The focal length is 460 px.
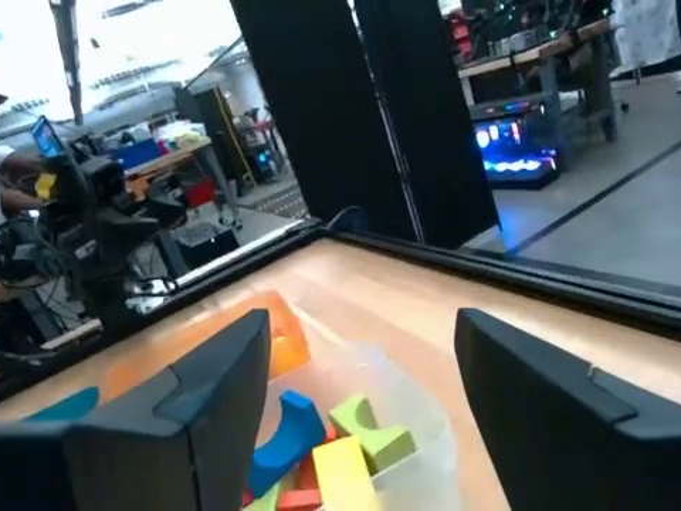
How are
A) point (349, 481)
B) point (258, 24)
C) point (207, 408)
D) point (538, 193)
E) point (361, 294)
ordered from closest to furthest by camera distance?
point (207, 408) → point (349, 481) → point (361, 294) → point (258, 24) → point (538, 193)

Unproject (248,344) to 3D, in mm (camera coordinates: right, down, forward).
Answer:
(-16, 16, 81)

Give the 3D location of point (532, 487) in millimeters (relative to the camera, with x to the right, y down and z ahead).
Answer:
(33, 40, 79)

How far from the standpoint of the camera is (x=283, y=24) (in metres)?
2.072

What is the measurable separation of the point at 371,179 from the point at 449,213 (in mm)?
570

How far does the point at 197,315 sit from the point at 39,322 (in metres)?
1.774

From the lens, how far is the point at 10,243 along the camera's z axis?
75.7 cm

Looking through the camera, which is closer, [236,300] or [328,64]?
[236,300]

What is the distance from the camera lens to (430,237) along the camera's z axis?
2677mm

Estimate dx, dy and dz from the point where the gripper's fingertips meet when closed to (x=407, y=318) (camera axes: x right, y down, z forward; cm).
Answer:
(6.2, 4.6, 36.7)

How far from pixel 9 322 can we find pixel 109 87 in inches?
115.87

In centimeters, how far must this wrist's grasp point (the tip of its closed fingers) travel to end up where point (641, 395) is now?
5.6

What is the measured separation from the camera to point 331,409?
0.340 meters

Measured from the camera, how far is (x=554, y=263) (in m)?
2.316

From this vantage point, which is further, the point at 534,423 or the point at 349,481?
the point at 349,481

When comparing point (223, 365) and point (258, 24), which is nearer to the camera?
point (223, 365)

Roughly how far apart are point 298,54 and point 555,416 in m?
2.283

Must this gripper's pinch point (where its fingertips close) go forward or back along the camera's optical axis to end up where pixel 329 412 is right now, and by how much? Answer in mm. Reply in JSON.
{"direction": "forward", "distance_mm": 225}

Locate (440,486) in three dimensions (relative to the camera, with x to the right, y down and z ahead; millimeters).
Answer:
(51, 119, 239)

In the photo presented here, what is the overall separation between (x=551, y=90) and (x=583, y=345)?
342.4cm

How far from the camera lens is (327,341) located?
0.489 metres

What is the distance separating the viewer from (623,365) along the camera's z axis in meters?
0.321

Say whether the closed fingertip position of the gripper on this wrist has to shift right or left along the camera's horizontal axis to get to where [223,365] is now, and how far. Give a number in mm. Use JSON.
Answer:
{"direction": "left", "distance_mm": 25}

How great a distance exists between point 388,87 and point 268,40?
0.641 metres

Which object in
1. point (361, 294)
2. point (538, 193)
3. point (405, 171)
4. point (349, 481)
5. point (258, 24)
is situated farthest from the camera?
point (538, 193)

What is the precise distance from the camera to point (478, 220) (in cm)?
283.5

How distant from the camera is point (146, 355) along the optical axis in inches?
18.67
